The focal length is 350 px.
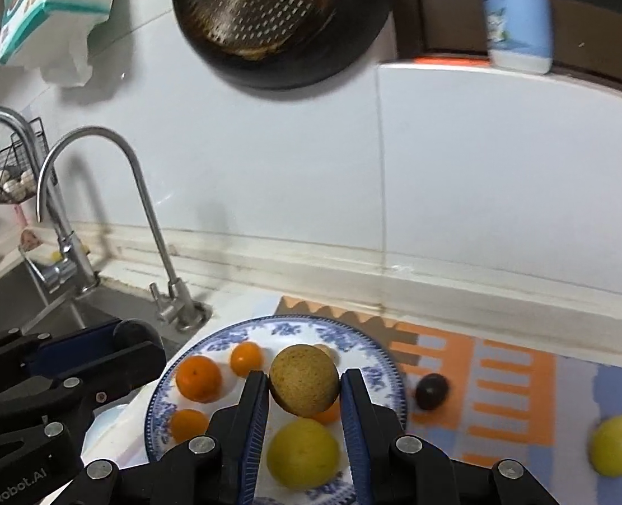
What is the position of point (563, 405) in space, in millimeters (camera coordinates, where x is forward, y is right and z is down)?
(216, 219, 124)

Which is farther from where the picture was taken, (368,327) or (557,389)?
(368,327)

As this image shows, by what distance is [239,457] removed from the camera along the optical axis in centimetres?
6.7

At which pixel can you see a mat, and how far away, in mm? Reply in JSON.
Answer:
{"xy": [495, 389], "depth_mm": 248}

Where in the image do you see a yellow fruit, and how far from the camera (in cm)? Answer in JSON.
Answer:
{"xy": [304, 453], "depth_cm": 18.3}

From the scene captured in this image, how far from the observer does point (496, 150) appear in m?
0.251

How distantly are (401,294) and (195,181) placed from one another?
0.281 meters

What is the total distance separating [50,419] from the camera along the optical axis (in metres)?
0.084

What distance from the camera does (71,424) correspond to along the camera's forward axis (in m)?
0.083

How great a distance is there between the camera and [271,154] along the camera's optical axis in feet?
1.145

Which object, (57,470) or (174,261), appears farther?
(174,261)

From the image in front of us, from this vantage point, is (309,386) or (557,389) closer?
(309,386)

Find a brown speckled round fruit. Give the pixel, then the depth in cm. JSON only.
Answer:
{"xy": [304, 379], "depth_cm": 11.1}

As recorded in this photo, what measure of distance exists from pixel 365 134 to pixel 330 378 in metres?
0.241

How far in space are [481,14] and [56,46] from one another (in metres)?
0.491

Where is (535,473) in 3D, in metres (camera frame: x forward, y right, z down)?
(0.172, 0.167, 0.155)

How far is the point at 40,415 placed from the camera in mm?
82

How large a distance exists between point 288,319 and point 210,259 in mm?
166

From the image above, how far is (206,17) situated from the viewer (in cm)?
25.0

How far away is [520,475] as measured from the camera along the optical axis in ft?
0.173

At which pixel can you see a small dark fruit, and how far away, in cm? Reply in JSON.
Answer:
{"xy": [431, 390], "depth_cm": 24.0}
